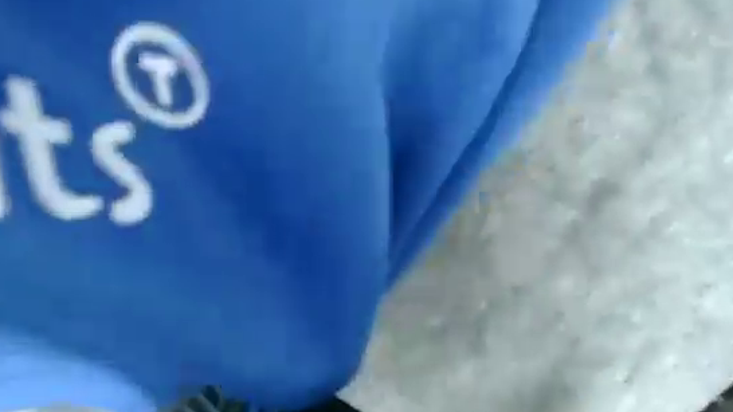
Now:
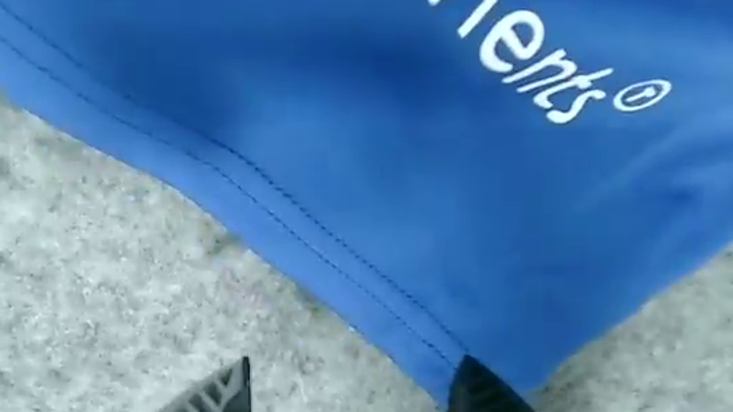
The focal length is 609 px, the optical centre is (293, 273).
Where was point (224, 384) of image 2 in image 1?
on the gripper
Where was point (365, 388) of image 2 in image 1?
out of view
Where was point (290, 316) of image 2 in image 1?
out of view
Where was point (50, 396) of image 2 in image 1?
out of view
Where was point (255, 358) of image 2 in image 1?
out of view
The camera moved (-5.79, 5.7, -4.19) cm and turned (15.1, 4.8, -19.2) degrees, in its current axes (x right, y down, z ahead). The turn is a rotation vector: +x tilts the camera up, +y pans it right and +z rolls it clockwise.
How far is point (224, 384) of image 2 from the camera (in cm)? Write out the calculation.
Same point in image 1: it moves with the camera, so can't triangulate
Depth by eye ≈ 11.9 cm
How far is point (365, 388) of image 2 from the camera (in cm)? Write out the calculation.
Same point in image 1: out of view, so can't triangulate
Depth by eye ≈ 19.7 cm
